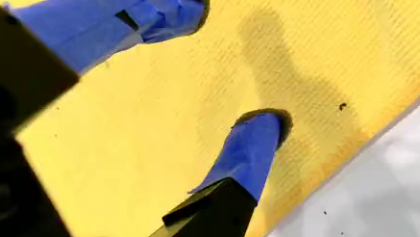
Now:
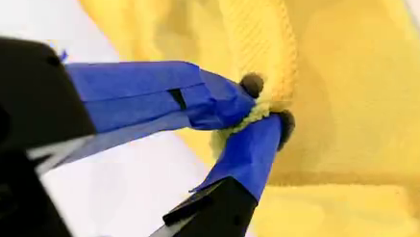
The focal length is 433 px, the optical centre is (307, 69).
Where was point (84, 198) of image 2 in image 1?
out of view
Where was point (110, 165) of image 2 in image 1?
out of view
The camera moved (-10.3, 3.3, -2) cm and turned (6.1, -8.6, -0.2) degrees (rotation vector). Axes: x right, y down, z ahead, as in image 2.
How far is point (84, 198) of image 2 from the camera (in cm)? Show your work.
Match in image 1: out of view, so can't triangulate
Estimated depth ≈ 42.7 cm
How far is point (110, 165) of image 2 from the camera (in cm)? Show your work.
Match in image 1: out of view, so can't triangulate
Estimated depth ≈ 39.9 cm
